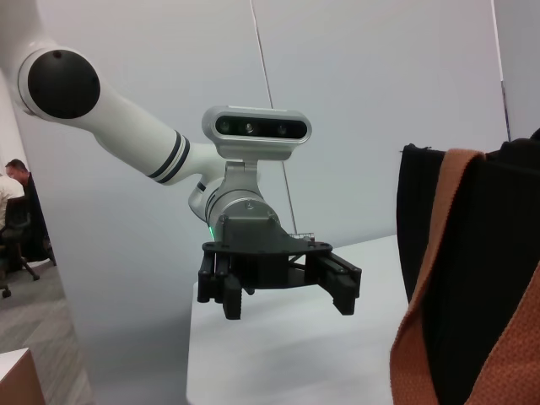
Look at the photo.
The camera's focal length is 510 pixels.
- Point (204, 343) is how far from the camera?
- It's roughly 58.6cm from the lens.
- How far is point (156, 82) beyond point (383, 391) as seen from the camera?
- 39.8cm behind.
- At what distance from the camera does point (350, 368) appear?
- Depth: 47.1cm.
